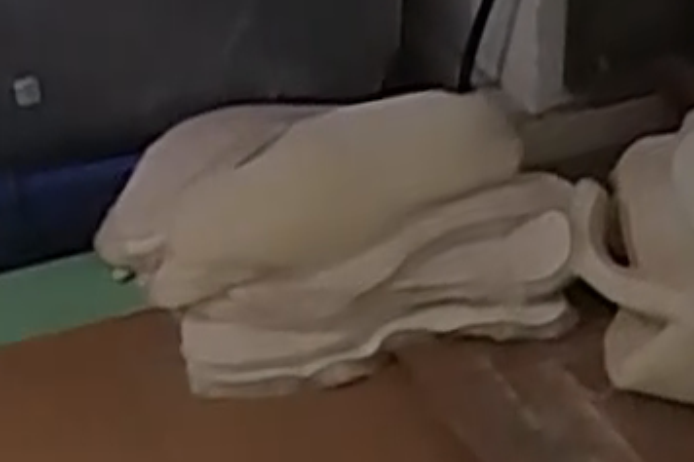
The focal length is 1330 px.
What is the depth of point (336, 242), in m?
0.966
